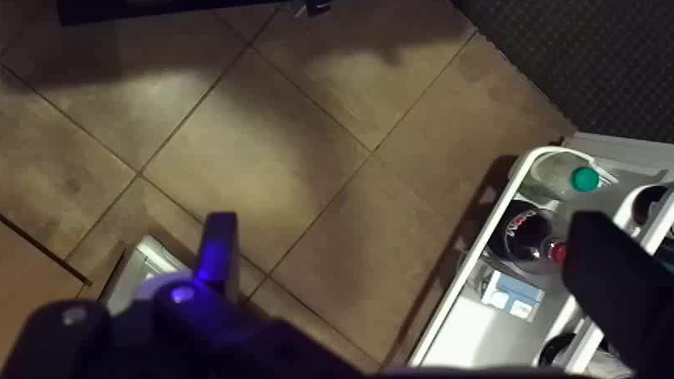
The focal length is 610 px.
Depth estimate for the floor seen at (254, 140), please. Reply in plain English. Its depth is about 4.2 feet.
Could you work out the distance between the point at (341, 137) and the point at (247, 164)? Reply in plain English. Around 0.7 feet, point to point.
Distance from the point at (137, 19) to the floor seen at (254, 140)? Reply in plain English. They're about 1.1 feet apart.
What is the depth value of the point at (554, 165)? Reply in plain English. Depth: 3.6 feet.
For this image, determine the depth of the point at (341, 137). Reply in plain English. 4.3 feet or so.
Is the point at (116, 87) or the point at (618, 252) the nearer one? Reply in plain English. The point at (618, 252) is the nearer one.
